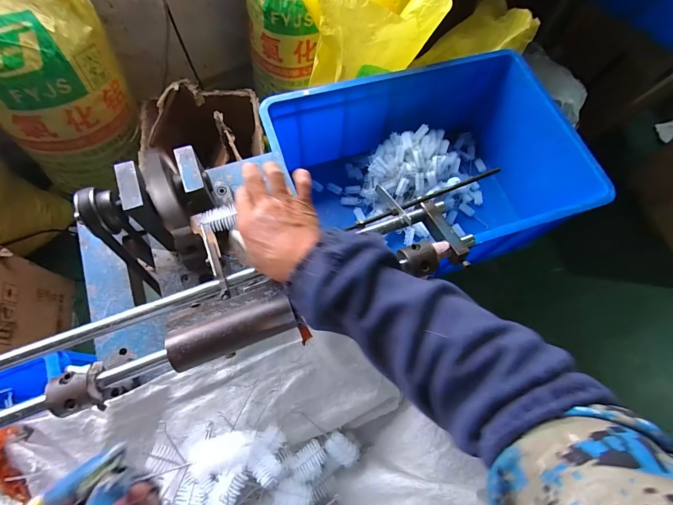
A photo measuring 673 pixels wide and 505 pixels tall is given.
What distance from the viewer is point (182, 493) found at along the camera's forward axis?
32.3 cm

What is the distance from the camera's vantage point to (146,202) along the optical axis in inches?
13.77

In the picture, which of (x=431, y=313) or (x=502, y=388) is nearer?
(x=502, y=388)

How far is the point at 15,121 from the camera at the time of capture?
30.48 inches

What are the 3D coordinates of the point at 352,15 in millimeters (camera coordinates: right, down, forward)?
(33, -474, 656)

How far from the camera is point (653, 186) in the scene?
46.16 inches

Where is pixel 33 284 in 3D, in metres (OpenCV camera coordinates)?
(-0.815, 0.086, 0.881)

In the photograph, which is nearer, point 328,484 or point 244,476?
point 244,476

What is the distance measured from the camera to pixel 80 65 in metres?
0.764

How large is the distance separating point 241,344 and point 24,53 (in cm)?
85.9

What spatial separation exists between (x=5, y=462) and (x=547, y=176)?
3.197 ft

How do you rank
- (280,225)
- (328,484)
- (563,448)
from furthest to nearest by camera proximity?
(328,484)
(280,225)
(563,448)

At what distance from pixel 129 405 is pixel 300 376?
7.53 inches

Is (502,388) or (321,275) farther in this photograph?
(321,275)

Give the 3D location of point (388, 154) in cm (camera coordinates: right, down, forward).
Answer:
(12.7, -23.7, 79.1)

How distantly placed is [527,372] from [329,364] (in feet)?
0.807

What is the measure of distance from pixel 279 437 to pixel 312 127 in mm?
625

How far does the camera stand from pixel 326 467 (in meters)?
0.405

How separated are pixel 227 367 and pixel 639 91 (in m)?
1.448

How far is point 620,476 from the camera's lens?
161mm

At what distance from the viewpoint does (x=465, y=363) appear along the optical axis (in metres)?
0.239

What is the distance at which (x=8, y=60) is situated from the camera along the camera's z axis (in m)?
0.688

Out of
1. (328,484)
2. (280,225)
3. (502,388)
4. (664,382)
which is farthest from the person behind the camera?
(664,382)
